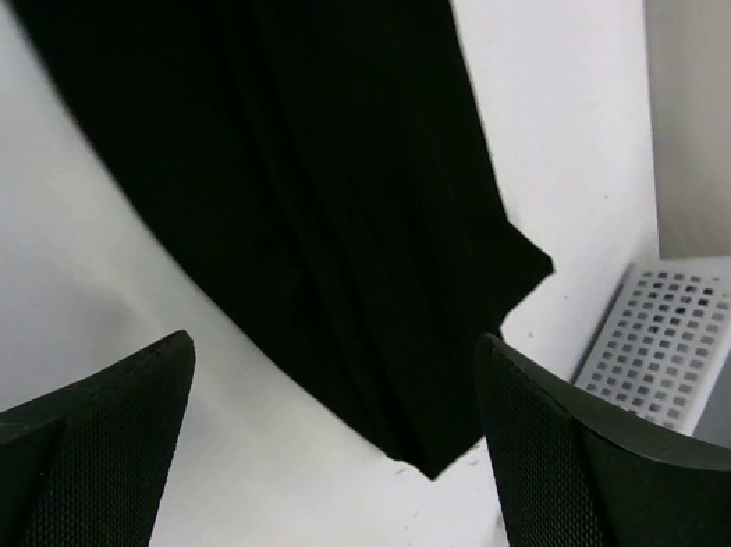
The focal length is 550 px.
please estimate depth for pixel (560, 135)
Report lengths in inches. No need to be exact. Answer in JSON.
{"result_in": 15}
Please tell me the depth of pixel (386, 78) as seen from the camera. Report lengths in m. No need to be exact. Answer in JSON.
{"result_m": 0.22}
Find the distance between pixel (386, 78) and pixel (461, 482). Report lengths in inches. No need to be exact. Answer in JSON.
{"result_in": 12}
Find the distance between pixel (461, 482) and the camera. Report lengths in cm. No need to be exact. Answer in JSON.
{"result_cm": 40}
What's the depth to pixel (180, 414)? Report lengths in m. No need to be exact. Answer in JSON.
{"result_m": 0.14}
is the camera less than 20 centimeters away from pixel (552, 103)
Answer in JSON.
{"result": false}
